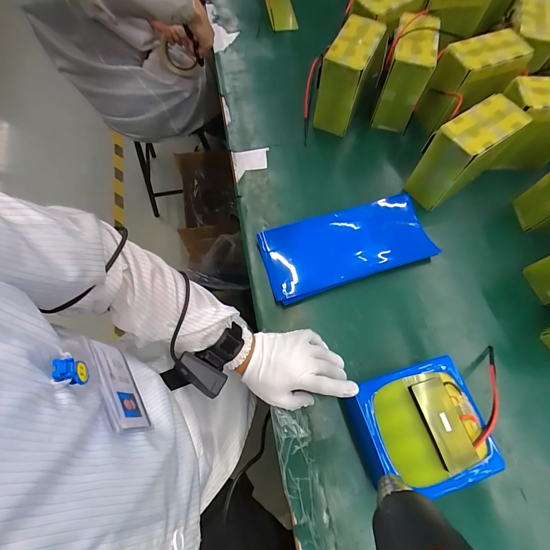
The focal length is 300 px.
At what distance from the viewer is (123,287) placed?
35.0 cm

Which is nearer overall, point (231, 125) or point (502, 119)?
point (502, 119)

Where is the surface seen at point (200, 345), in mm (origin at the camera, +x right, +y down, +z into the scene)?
(-99, 93, 406)

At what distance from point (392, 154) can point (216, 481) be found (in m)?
0.684

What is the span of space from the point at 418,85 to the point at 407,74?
3.4 cm

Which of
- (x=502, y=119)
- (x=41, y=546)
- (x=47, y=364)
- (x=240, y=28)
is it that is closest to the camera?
(x=41, y=546)

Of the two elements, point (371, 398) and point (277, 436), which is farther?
point (277, 436)

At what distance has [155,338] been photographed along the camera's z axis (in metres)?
0.373

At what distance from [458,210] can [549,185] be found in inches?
5.33

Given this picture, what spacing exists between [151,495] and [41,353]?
15.2cm

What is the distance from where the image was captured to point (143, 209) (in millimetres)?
1528

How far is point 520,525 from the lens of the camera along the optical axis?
1.259ft

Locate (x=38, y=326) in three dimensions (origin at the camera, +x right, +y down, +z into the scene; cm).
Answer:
(-17.2, 3.8, 22.2)

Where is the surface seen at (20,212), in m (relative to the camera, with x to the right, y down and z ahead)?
(-0.211, -0.052, 0.252)

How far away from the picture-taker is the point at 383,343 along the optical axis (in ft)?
1.577

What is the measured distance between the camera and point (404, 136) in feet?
2.097

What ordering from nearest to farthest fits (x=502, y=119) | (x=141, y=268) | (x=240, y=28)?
1. (x=141, y=268)
2. (x=502, y=119)
3. (x=240, y=28)

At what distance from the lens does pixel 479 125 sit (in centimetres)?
47.5

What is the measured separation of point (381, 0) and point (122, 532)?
880mm

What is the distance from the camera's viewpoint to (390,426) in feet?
1.237

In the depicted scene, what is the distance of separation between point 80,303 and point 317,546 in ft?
1.353

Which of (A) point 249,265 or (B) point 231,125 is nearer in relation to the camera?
(A) point 249,265

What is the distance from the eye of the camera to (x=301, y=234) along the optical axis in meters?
0.532
